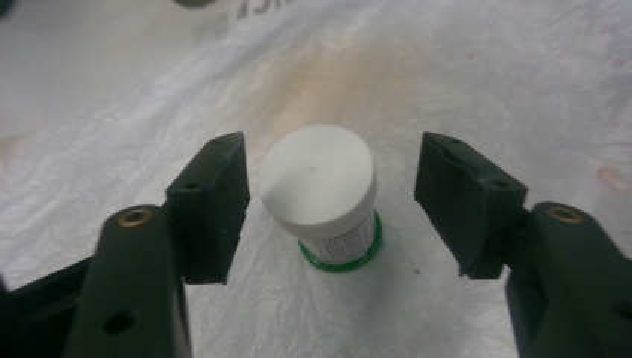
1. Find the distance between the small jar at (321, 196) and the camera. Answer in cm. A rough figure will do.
Around 10cm.
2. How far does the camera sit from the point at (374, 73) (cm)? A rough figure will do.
Around 20cm.
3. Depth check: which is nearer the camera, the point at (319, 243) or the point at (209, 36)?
The point at (319, 243).
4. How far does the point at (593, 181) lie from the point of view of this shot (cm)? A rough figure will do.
Around 14cm.
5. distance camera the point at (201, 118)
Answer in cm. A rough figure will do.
Around 22cm.
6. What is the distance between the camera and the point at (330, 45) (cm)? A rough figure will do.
Around 23cm.
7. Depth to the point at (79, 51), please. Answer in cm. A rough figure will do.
Around 31cm.
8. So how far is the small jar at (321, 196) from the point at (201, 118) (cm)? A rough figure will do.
Around 14cm.
